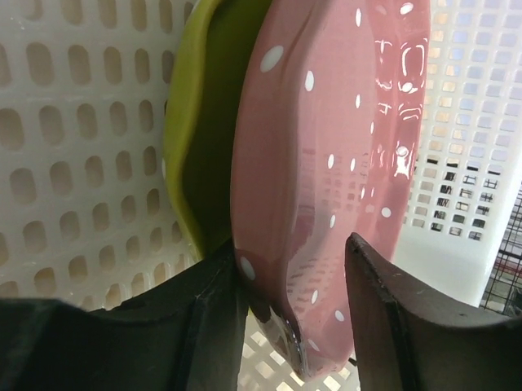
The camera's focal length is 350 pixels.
**whats the distance gripper tips -> the green plate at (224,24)
1. 16 centimetres 2. 9 centimetres 3. 5 centimetres 4. 30 centimetres**
2

**Quick sanity check: is the white basket at (63,231) closer than 13 centimetres to the end effector tips?
1. Yes 2. No**
1

